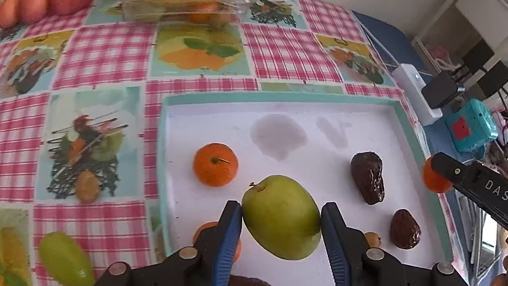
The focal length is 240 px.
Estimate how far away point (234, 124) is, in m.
0.238
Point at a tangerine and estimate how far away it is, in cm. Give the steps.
Location: (215, 164)
Edges: (215, 143), (215, 187)
Size in the image = 187 - 143 = 44 px
True size: about 3.6 cm
Distance from the camera = focal length * true size / size in the image = 240 * 3.6 / 44 = 19.6 cm
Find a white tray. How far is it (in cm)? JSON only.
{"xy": [282, 99], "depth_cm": 25.0}
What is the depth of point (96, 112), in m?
0.193
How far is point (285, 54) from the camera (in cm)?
31.1
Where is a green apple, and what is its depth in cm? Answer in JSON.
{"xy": [278, 214], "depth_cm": 10.4}
